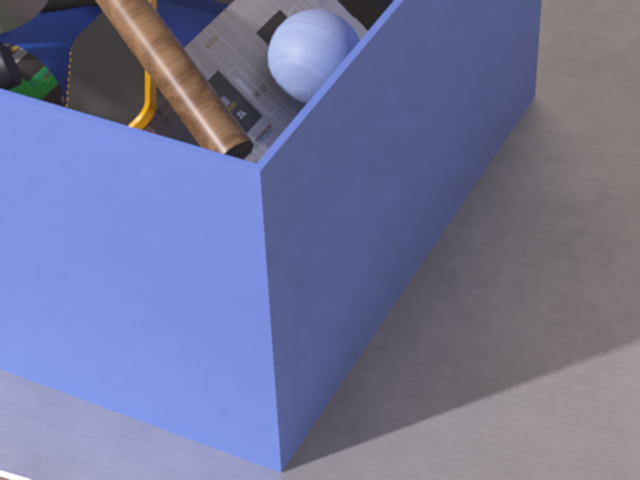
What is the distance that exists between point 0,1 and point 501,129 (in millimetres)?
354

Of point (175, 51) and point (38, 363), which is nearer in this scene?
point (175, 51)

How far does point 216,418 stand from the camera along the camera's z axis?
918 mm

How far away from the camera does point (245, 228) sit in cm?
80.8

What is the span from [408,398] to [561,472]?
0.339ft

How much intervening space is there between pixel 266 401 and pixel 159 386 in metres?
0.073

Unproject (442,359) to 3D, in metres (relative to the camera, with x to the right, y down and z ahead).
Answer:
(0.075, 0.073, 0.986)

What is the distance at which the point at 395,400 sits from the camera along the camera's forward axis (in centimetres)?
96.2

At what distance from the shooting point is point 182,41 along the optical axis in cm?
125.1

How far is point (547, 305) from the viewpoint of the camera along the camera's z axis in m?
1.019

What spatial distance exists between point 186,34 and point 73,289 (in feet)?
1.315

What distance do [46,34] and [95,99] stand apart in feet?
0.609

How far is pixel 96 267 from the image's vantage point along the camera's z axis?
2.900ft

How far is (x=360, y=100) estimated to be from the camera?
87.1 centimetres

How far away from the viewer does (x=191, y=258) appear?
0.841 meters

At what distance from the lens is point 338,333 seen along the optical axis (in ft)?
3.095

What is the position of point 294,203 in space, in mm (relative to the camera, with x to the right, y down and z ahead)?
(-13, -19, 828)

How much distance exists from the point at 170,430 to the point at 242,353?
0.102 m

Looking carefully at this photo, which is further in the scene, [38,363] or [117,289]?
[38,363]

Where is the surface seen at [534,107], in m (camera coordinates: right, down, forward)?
(0.156, -0.097, 1.177)
